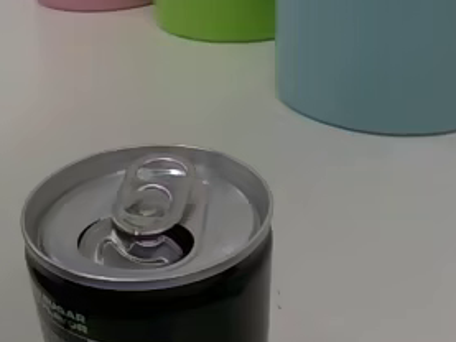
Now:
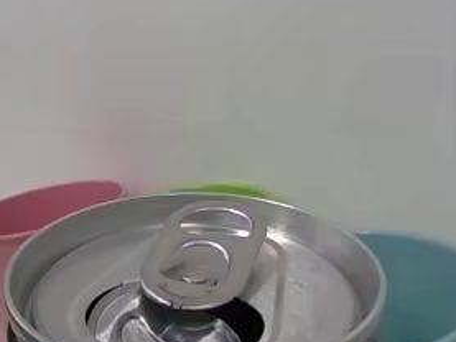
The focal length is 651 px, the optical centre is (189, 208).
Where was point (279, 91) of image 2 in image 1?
out of view
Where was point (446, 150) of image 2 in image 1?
out of view
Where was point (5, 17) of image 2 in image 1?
out of view
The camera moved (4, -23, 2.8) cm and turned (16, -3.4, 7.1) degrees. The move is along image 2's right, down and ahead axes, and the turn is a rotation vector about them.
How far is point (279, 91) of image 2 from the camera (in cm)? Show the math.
In image 1: out of view, so can't triangulate
Estimated depth ~ 51.7 cm
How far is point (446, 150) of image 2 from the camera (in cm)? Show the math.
In image 1: out of view, so can't triangulate
Estimated depth ~ 44.0 cm
